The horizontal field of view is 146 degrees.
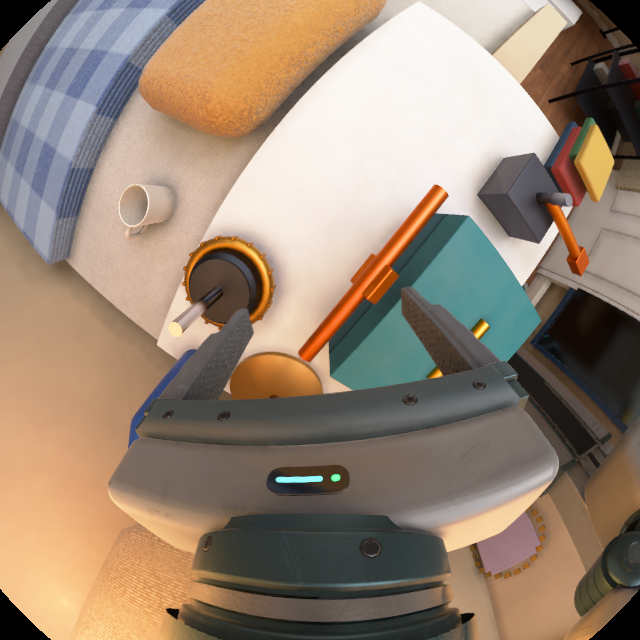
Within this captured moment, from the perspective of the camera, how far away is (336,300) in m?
0.391

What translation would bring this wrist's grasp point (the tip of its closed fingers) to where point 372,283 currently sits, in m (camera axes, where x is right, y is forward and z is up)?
(0.048, 0.037, 0.029)

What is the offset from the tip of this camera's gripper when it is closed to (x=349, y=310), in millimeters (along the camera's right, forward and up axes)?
(27, 53, 2)

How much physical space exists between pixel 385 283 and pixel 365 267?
0.032 m

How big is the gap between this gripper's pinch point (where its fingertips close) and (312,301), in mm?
186

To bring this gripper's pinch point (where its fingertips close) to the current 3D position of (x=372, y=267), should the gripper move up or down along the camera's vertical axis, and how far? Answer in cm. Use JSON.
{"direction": "up", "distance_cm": 4.5}

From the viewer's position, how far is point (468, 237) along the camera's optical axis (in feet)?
0.730

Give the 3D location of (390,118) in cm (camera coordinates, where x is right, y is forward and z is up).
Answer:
(10.2, 27.4, 29.3)

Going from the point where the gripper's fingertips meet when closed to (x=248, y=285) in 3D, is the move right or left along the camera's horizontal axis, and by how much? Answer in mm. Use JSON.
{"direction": "left", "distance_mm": 97}

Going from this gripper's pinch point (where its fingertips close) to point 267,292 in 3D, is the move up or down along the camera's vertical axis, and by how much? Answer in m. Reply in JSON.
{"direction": "up", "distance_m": 0.031}

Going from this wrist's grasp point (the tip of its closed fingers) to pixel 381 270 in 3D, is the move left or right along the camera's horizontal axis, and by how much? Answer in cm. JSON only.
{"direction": "right", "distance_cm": 5.7}

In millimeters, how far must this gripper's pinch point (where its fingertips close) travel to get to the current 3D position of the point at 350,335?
112

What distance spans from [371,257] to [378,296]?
0.044m

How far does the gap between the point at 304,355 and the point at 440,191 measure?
23.0cm

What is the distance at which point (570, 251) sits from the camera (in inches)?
9.54

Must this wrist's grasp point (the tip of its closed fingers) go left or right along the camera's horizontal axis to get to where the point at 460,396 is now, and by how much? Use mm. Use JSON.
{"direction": "right", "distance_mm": 38}

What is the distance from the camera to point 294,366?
42.4 cm

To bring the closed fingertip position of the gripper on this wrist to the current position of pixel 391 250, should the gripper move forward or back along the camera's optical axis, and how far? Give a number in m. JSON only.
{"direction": "forward", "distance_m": 0.027}

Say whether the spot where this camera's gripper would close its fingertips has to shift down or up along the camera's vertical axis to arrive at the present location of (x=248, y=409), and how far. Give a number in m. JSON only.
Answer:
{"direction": "down", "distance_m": 0.036}

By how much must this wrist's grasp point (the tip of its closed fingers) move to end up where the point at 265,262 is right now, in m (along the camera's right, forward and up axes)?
(-0.078, 0.124, 0.071)
